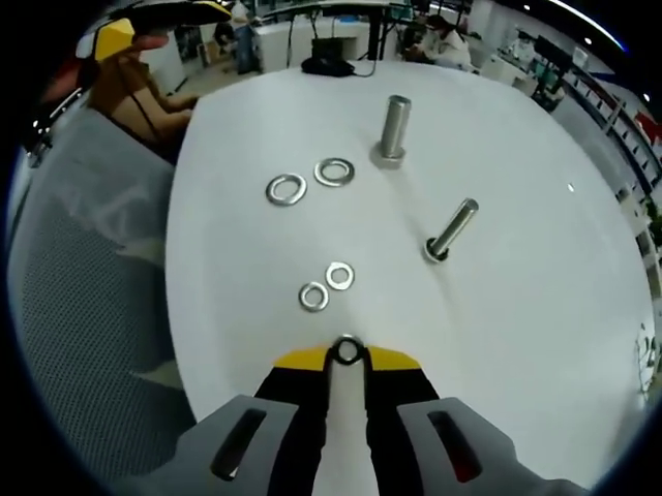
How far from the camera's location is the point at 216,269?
14.6 centimetres

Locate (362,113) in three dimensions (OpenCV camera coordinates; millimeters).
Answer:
(30, -178, 239)

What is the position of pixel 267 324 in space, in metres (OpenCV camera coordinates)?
(-0.046, 0.047, 0.130)

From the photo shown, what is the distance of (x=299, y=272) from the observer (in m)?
0.146

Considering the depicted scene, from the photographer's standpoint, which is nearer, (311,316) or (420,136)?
(311,316)

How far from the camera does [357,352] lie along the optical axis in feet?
0.400

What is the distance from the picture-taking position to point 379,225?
0.532 feet

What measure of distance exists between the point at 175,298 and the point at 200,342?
0.044 meters

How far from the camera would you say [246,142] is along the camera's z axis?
214 millimetres

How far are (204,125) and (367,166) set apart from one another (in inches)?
10.38

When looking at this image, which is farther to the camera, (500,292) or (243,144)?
(243,144)

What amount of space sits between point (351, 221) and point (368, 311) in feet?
0.223

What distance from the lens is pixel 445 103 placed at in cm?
27.4

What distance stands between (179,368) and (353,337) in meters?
0.130

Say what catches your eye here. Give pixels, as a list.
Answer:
- table (538, 342)

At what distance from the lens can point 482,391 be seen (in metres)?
0.105

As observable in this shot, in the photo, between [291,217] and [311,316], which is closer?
[311,316]

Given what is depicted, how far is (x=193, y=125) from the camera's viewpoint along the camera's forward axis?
0.823 ft
